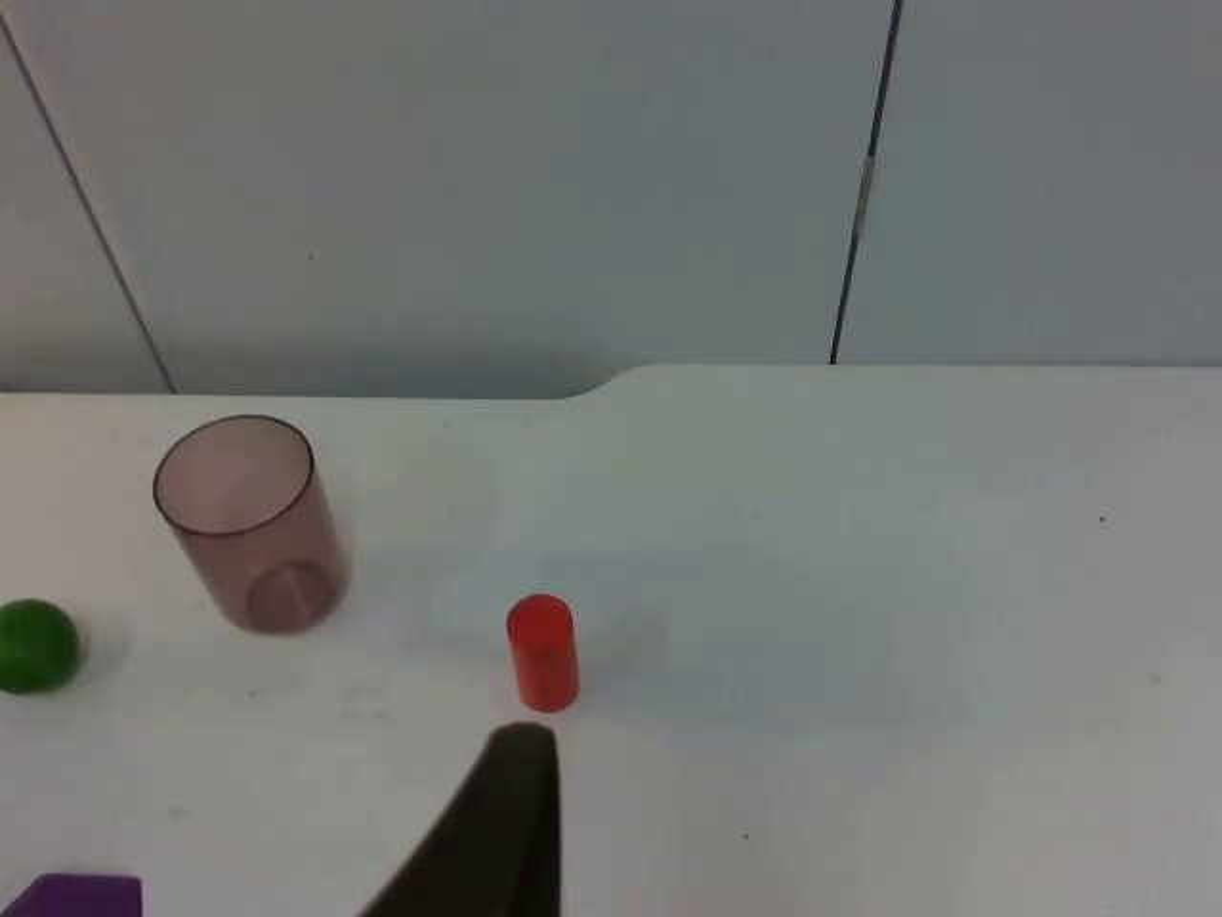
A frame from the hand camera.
Question: Does the green ball sit sideways between the cup and the image's right edge?
Answer: no

Question: In standard image pixel coordinates, would the check x(the red cylinder at <541, 619>) < x(the green ball) pass?
Answer: no

Question: If the length of the red cylinder at <541, 619> is found by multiplying the length of the cup by some factor, would a factor bigger than 1 be wrong?
Answer: yes

Question: Reading this photo left to right like a line of text, which comes first, the cup or the red cylinder at <541, 619>?
Answer: the cup

Question: If the cup were laid flat and centered on top of the red cylinder at <541, 619>, would it overhang the edges?
Answer: yes

Question: If pixels are streamed from the bottom row upward, does the cup arrive before the green ball?
Answer: no

